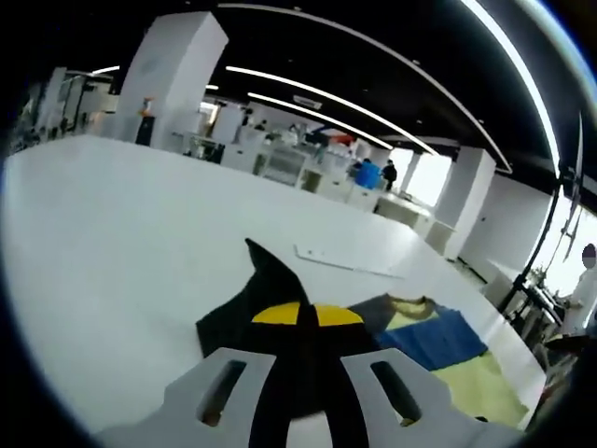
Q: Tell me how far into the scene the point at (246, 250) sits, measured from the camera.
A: around 35 cm
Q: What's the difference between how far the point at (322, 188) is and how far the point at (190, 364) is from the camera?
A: around 219 cm
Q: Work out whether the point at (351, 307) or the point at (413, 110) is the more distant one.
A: the point at (413, 110)
